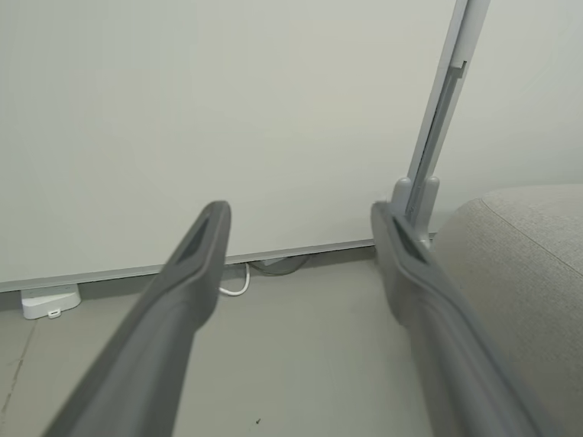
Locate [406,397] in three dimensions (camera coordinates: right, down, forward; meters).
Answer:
(0.191, 0.297, 0.626)

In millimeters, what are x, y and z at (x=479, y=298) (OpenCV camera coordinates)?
(259, 110, 505)

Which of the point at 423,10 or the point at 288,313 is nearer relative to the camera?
the point at 423,10

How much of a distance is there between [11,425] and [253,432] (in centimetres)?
33.1

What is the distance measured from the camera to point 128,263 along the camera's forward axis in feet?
2.305

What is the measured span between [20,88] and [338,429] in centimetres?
66.5

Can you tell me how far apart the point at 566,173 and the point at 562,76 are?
1.023 ft

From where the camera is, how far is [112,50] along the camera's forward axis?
0.508 m

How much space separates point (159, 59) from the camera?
1.746 feet

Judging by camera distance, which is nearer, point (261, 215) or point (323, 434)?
point (323, 434)

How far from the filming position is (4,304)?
2.325 feet

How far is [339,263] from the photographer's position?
2.971 feet

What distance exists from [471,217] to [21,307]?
798mm

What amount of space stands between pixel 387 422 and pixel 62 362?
521 mm

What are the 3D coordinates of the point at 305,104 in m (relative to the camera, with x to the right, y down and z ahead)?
(0.025, -0.200, 0.637)

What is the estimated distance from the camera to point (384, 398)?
621mm

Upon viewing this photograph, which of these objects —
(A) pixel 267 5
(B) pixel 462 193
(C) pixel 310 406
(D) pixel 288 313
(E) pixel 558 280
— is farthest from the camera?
(B) pixel 462 193

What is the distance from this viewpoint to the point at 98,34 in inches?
19.41

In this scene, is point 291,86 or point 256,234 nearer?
point 291,86

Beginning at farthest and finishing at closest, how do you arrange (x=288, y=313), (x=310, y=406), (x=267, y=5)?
(x=288, y=313) > (x=310, y=406) > (x=267, y=5)

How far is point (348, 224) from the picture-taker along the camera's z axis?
824 mm

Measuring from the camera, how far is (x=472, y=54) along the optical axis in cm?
68.2

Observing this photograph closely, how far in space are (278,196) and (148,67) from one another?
320 mm
